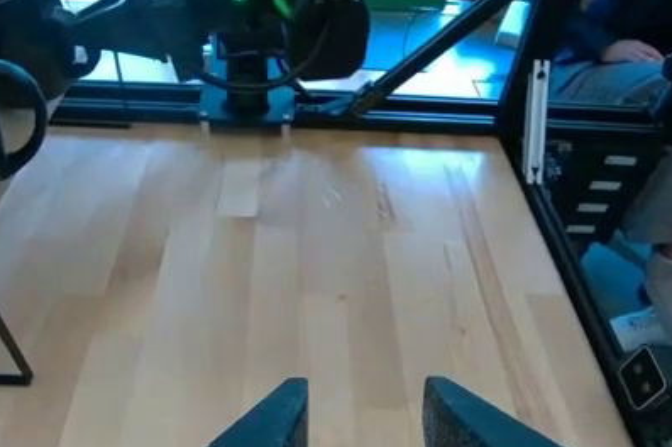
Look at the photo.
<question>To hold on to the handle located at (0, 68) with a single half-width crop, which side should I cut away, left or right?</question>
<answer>right</answer>
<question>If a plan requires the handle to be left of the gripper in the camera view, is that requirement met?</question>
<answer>yes</answer>
